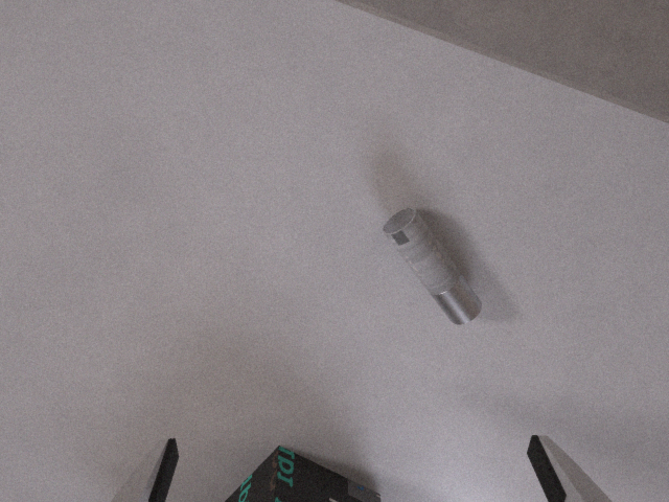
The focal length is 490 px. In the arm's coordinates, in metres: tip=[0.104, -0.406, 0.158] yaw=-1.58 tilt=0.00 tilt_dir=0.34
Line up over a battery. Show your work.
Battery: pixel (432, 266)
Where the gripper would land: (345, 314)
Gap right in the image ≈ 0.030 m
Gap up in the image ≈ 0.031 m
Image right, in the arm's axes = (cos(yaw), sin(yaw)) = (cos(-1.58), sin(-1.58)) = (-0.009, -1.000)
Image up, in the arm's axes = (-sin(yaw), cos(yaw)) = (1.000, -0.009)
Move = gap right × image right + gap up × image up = 0.030 × (-0.009, -1.000) + 0.031 × (1.000, -0.009) = (0.031, -0.030) m
Target = tip + move = (0.104, -0.406) + (0.031, -0.030) = (0.135, -0.436) m
Distance to move = √(0.031² + (-0.030)²) = 0.043 m
Already lined up (within 0.02 m)? 0.043 ≥ 0.02, so no
